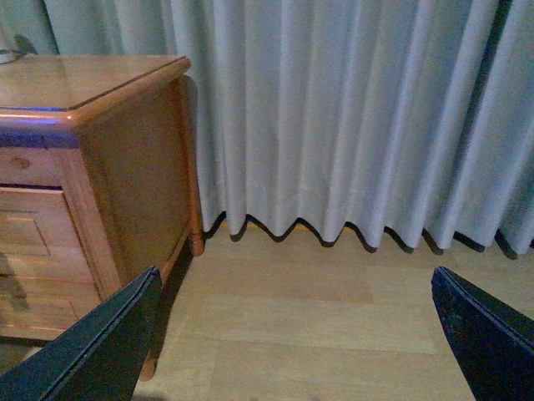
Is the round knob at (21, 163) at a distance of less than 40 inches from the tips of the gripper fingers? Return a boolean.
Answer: true
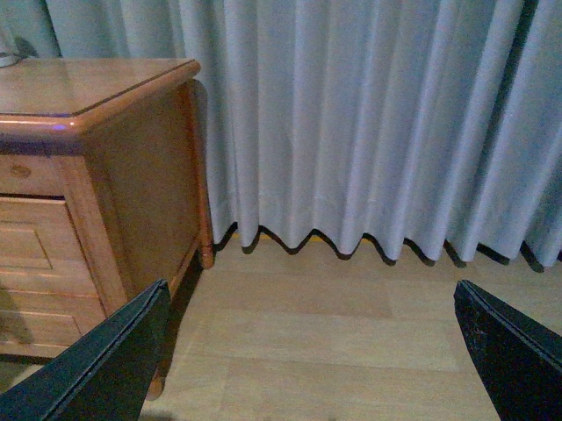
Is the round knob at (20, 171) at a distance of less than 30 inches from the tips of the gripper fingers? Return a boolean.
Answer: true
